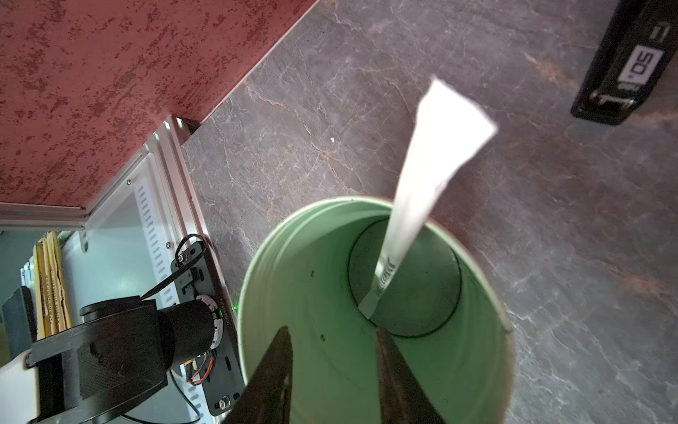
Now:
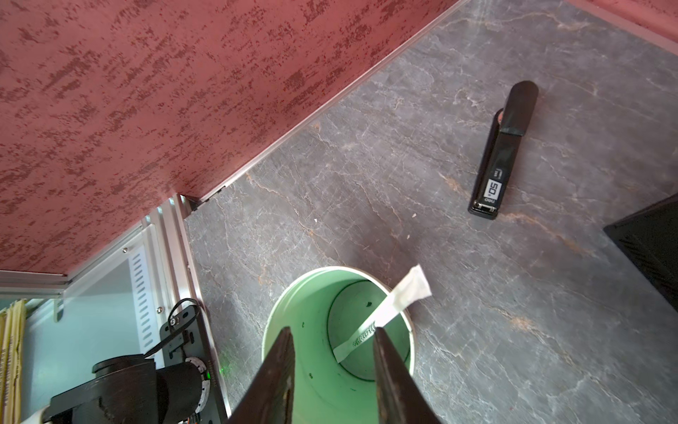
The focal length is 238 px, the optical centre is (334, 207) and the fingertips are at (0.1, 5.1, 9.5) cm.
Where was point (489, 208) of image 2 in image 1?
[622, 103]
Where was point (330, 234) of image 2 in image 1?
[352, 158]
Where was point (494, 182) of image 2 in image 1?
[648, 51]
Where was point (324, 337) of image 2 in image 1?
[343, 286]
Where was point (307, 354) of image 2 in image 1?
[318, 310]
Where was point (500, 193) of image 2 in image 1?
[656, 70]
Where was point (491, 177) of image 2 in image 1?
[642, 41]
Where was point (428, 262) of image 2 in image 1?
[493, 194]
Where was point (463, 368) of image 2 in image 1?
[533, 335]
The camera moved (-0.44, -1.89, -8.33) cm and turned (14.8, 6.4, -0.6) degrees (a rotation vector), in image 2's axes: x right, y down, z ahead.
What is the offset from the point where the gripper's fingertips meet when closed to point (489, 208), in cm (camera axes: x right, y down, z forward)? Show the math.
In image 1: (622, 103)
Lens distortion: small
Without the rotation = (622, 103) rotated by (-14.8, -6.4, 0.6) degrees = (549, 180)
Shift in x = 549 - 489 = 60 px
Pixels from centre = 549 - 334 = 215 px
Depth = (focal length * move right - pixels from centre * move ahead) / shift = (238 * (-0.44) - 215 * (-8.33)) / 60 = (-104.72 - (-1790.95)) / 60 = 1686.23 / 60 = 28.1 cm
Right of the camera = (x - centre x) * depth / focal length = (489 - 334) * 28.1 / 238 = 18.3 cm
Down from the camera = (y - centre y) * depth / focal length = (208 - 207) * 28.1 / 238 = 0.1 cm
From the fingertips = (right, down, depth) - fingertips = (18.3, 0.1, 28.1) - (0.1, 5.1, 9.5) = (18.2, -5.0, 18.6) cm
Would closing now pinch that exact spot? no
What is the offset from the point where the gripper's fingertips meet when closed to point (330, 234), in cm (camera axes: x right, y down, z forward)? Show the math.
In image 1: (352, 158)
Lens distortion: small, but non-square pixels can throw off triangulation
Depth by eye ≈ 35.0 cm
Right of the camera ≈ -0.6 cm
Down from the camera ≈ 3.7 cm
From the fingertips = (right, down, depth) - fingertips = (-0.6, 3.7, 35.0) - (0.1, 5.1, 9.5) = (-0.7, -1.4, 25.5) cm
Would closing now pinch that exact spot? no
